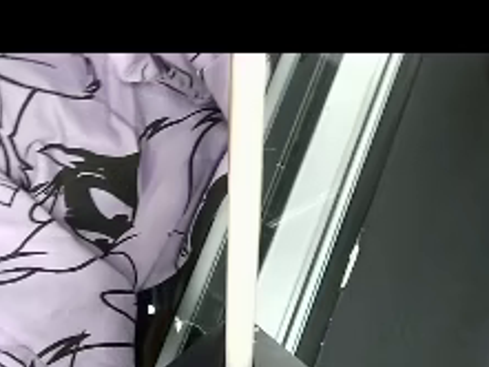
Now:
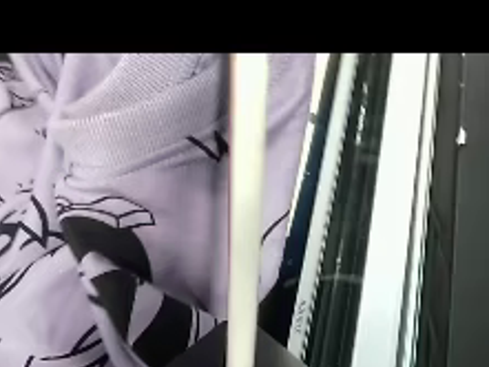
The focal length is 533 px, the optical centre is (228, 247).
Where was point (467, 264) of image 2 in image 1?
out of view
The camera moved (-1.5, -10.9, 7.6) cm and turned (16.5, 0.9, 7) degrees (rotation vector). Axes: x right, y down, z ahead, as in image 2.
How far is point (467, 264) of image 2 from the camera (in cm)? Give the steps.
Same point in image 1: out of view, so can't triangulate
Depth by eye ≈ 35.7 cm
